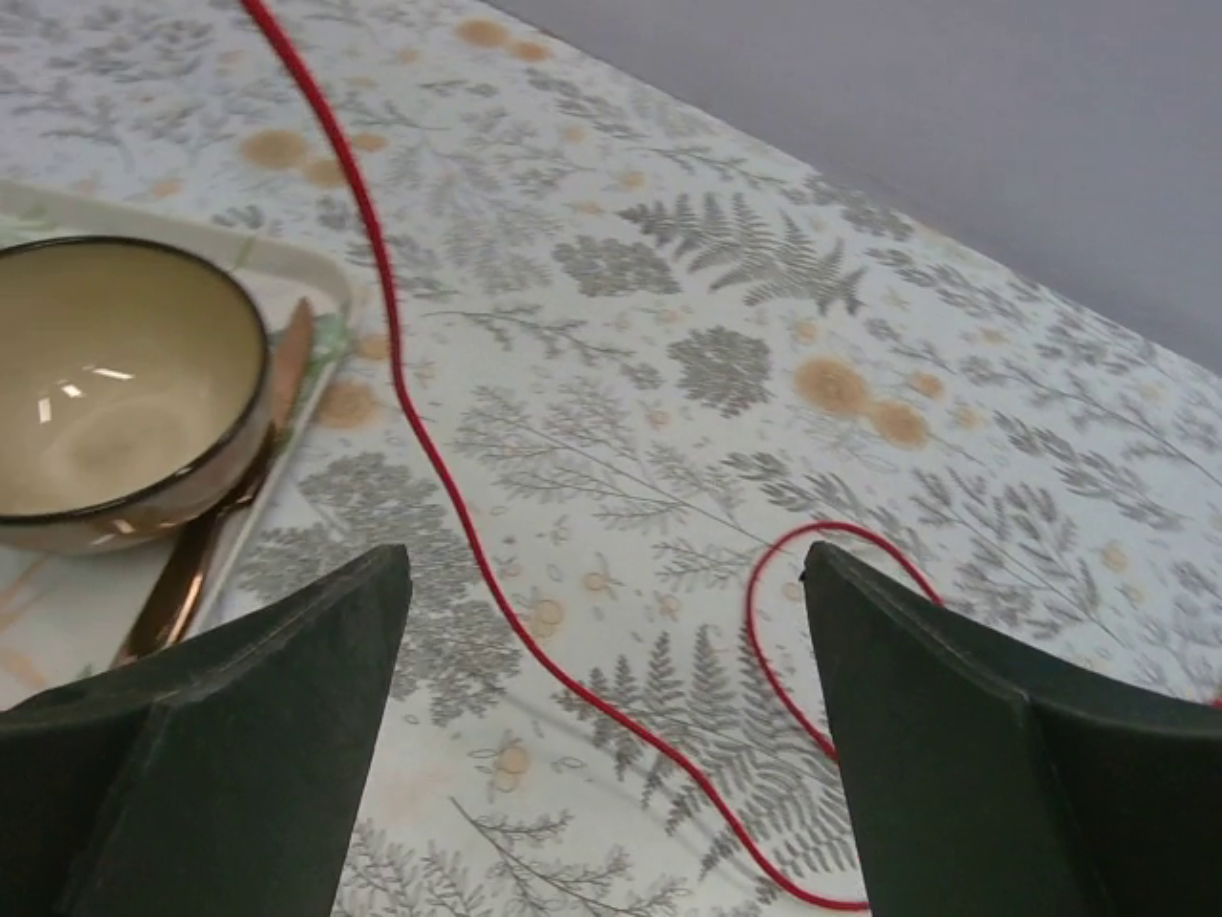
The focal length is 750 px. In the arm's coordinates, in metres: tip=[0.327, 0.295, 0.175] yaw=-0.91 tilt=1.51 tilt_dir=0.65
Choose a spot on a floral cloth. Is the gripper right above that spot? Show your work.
Floral cloth: pixel (684, 352)
Going straight down, the gripper lands at: (552, 771)
Offset right in the image ≈ 0.060 m
Offset up in the image ≈ 0.216 m
Image right, in the arm's axes = (cos(yaw), sin(yaw)) = (cos(-0.91), sin(-0.91)) = (0.614, -0.790)
Image up, in the arm's axes = (-sin(yaw), cos(yaw)) = (0.790, 0.614)
Move = offset right × image right + offset up × image up = 0.060 × (0.614, -0.790) + 0.216 × (0.790, 0.614) = (0.207, 0.085) m
Target = tip + move = (0.327, 0.295) + (0.207, 0.085) = (0.534, 0.380) m
Distance to move = √(0.207² + 0.085²) = 0.224 m
Lined up (within 0.02 m)? 0.224 ≥ 0.02, so no
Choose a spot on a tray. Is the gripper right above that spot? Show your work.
Tray: pixel (69, 610)
Going straight down, the gripper lands at: (552, 771)
Offset right in the image ≈ -0.183 m
Offset up in the image ≈ 0.048 m
Image right, in the arm's axes = (cos(yaw), sin(yaw)) = (cos(-0.91), sin(-0.91)) = (0.614, -0.790)
Image up, in the arm's axes = (-sin(yaw), cos(yaw)) = (0.790, 0.614)
Move = offset right × image right + offset up × image up = -0.183 × (0.614, -0.790) + 0.048 × (0.790, 0.614) = (-0.074, 0.174) m
Target = tip + move = (0.327, 0.295) + (-0.074, 0.174) = (0.253, 0.469) m
Distance to move = √((-0.074)² + 0.174²) = 0.189 m
Lined up (within 0.02 m)? 0.189 ≥ 0.02, so no
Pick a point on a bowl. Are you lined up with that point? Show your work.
Bowl: pixel (134, 344)
Going straight down, the gripper lands at: (552, 771)
Offset right in the image ≈ -0.185 m
Offset up in the image ≈ 0.151 m
Image right, in the arm's axes = (cos(yaw), sin(yaw)) = (cos(-0.91), sin(-0.91)) = (0.614, -0.790)
Image up, in the arm's axes = (-sin(yaw), cos(yaw)) = (0.790, 0.614)
Move = offset right × image right + offset up × image up = -0.185 × (0.614, -0.790) + 0.151 × (0.790, 0.614) = (0.006, 0.239) m
Target = tip + move = (0.327, 0.295) + (0.006, 0.239) = (0.333, 0.534) m
Distance to move = √(0.006² + 0.239²) = 0.239 m
Lined up (within 0.02 m)? 0.239 ≥ 0.02, so no
